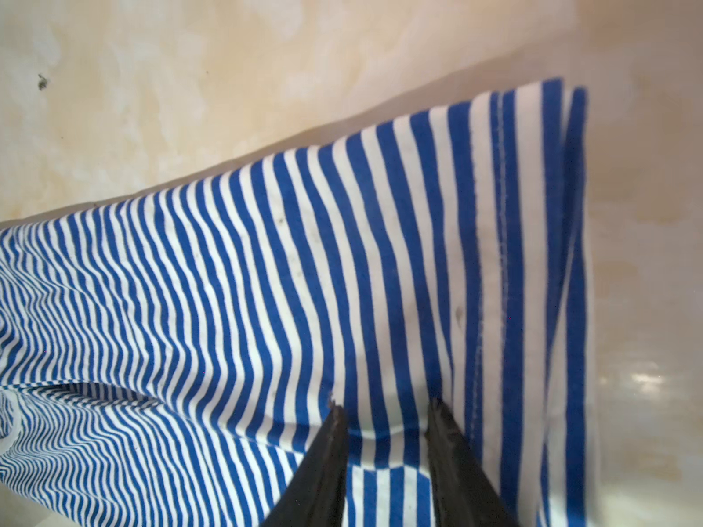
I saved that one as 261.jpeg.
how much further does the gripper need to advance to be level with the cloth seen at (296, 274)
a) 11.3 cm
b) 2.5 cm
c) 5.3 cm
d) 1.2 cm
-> b
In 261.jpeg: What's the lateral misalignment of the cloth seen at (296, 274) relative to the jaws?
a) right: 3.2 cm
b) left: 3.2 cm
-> b
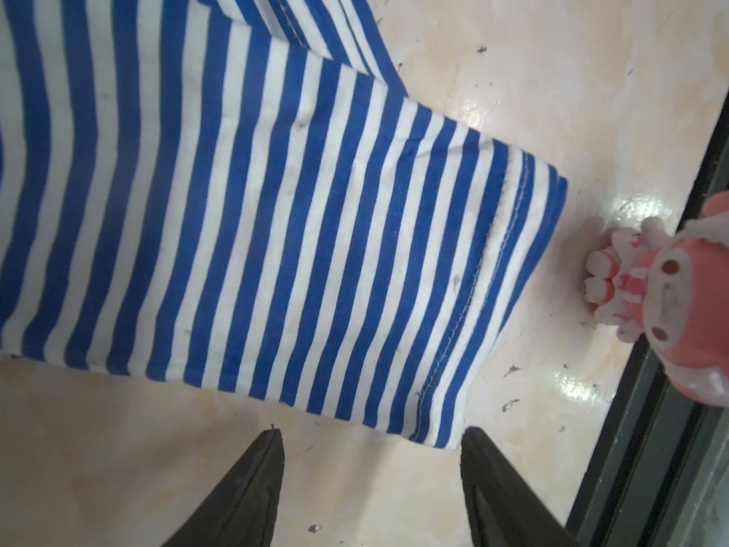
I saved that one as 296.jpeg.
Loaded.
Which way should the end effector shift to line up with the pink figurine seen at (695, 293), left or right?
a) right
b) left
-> a
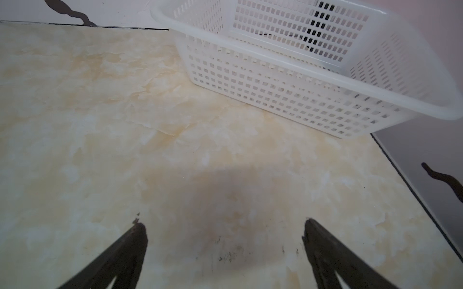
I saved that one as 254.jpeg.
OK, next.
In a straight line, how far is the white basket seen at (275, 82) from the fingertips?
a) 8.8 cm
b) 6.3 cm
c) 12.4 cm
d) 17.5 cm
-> d
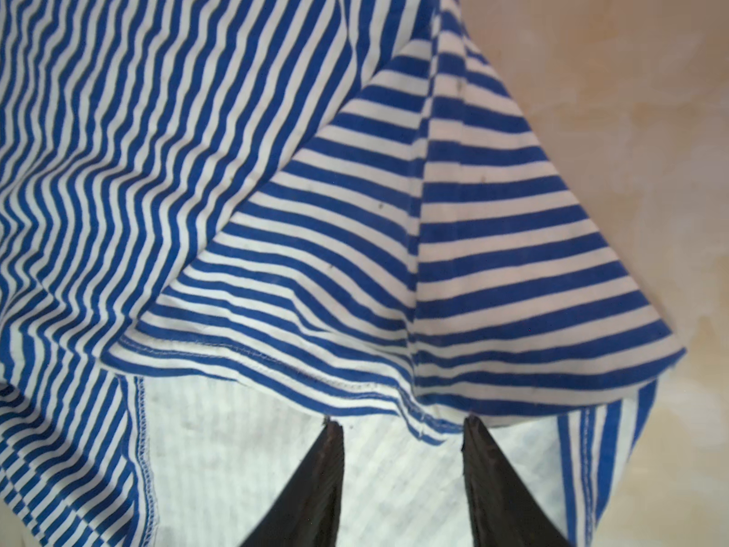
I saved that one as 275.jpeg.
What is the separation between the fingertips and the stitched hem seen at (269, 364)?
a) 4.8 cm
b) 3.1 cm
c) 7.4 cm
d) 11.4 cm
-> c
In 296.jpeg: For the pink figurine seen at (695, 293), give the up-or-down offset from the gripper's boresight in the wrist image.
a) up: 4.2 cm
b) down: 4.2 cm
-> a
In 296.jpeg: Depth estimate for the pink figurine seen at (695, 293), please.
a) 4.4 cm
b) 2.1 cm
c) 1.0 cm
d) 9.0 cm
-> d
